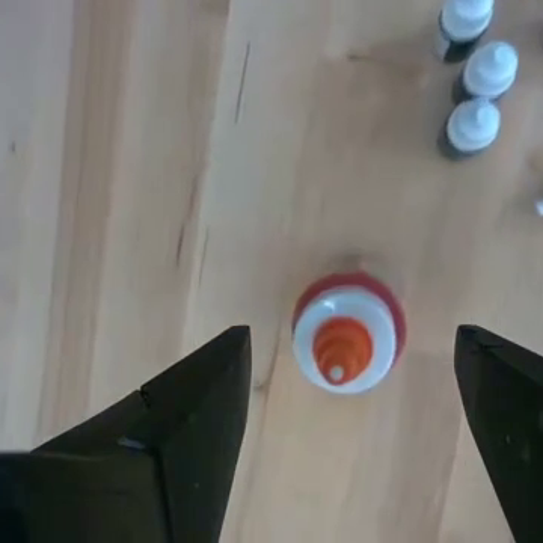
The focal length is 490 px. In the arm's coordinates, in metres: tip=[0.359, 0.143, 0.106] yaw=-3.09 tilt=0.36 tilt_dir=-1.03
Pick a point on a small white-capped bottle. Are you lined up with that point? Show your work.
Small white-capped bottle: pixel (451, 23)
Spot straight below the gripper: (367, 341)
Offset right in the picture ≈ 0.024 m
Offset up in the picture ≈ 0.104 m
Picture right, in the arm's axes = (cos(yaw), sin(yaw)) = (cos(-3.09), sin(-3.09)) = (-0.999, -0.052)
Picture up, in the arm's axes = (-sin(yaw), cos(yaw)) = (0.052, -0.999)
Move = offset right × picture right + offset up × picture up = 0.024 × (-0.999, -0.052) + 0.104 × (0.052, -0.999) = (-0.019, -0.105) m
Target = tip + move = (0.359, 0.143) + (-0.019, -0.105) = (0.340, 0.038) m
Length of the move = √((-0.019)² + (-0.105)²) = 0.107 m
Lined up (within 0.02 m)? 0.107 ≥ 0.02, so no
